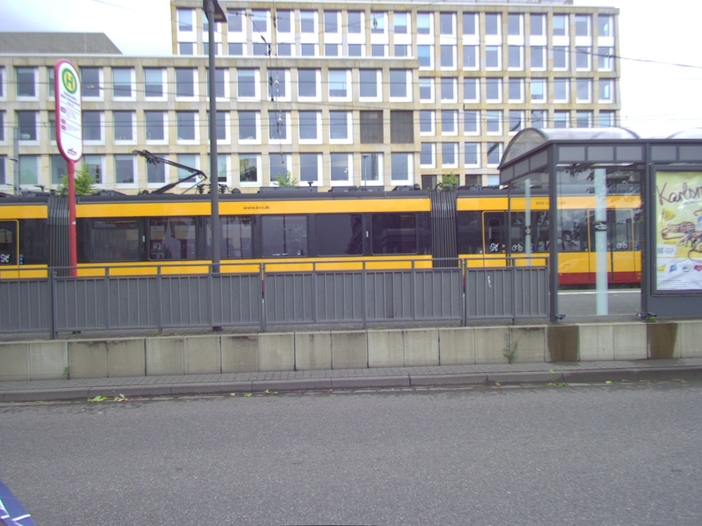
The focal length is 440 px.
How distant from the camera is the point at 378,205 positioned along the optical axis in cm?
1410

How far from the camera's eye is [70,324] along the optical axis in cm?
577

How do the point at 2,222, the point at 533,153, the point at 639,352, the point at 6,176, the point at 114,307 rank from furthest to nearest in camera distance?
the point at 6,176
the point at 2,222
the point at 533,153
the point at 639,352
the point at 114,307

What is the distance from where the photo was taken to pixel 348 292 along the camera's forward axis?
6089mm

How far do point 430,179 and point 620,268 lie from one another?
125 feet

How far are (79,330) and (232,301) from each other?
6.77ft

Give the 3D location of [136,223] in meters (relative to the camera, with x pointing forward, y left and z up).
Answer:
(13.50, 6.77, 1.21)

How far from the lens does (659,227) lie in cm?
644

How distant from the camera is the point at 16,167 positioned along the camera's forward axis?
3098cm

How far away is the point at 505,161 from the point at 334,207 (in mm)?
6939

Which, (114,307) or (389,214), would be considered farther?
(389,214)

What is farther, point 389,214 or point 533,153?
point 389,214

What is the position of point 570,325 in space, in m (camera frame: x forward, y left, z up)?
(6.23, -3.05, -0.85)

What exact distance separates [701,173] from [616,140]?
139 cm

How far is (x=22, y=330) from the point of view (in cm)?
569

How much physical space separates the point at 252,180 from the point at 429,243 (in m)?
34.2

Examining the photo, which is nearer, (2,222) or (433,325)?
(433,325)

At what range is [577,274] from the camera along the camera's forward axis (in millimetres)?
14603

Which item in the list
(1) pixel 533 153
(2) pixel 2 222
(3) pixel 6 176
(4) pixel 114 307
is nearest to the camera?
(4) pixel 114 307

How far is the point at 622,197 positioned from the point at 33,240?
61.8 ft

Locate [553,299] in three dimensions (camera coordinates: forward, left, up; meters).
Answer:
(6.36, -2.88, -0.50)

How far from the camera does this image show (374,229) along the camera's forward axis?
14014 mm

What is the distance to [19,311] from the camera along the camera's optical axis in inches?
225
